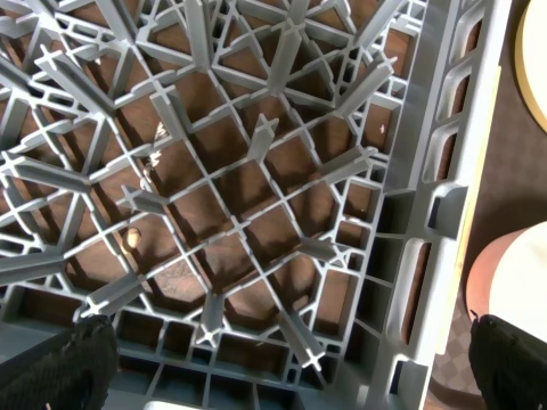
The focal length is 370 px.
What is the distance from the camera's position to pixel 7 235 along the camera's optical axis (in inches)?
9.30

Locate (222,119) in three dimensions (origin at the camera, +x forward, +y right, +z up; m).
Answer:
(0.270, -0.036, 0.062)

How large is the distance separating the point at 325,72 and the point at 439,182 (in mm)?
121

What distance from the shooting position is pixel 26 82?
247 millimetres

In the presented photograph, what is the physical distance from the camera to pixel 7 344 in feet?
0.700

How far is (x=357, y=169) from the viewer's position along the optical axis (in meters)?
0.208

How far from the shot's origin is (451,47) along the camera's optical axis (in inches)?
9.12

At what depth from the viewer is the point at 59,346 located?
0.074m

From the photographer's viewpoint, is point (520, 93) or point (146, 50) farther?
point (520, 93)

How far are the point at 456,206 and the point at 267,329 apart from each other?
0.152 metres

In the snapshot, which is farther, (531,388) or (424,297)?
(424,297)

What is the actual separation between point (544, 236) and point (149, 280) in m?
0.272

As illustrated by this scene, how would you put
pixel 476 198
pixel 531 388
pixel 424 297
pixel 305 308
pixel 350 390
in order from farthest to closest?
pixel 476 198 > pixel 305 308 > pixel 350 390 > pixel 424 297 > pixel 531 388

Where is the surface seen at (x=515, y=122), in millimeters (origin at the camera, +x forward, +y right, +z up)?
(300, 204, 70)

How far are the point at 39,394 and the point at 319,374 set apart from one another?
0.223 m

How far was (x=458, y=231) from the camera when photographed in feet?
0.608

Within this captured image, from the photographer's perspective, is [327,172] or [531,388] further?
[327,172]

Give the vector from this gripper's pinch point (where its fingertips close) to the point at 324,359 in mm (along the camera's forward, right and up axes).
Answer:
(169, 33, -77)

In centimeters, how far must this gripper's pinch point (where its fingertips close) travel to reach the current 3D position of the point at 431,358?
12.2

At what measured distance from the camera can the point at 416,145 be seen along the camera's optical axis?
24.4 cm

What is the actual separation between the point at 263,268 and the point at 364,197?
0.092 metres

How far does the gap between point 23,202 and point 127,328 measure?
0.356ft

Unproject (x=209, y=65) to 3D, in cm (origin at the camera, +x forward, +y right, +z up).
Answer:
(25.9, -4.4, 9.7)

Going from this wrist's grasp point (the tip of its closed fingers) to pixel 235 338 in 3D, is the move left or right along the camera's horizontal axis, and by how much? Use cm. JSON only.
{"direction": "left", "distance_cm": 3.0}

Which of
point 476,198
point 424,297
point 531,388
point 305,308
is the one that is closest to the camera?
point 531,388

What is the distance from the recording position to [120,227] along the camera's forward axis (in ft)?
0.846

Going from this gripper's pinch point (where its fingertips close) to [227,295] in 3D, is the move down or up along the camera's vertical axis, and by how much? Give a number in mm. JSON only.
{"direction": "down", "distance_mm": 28}
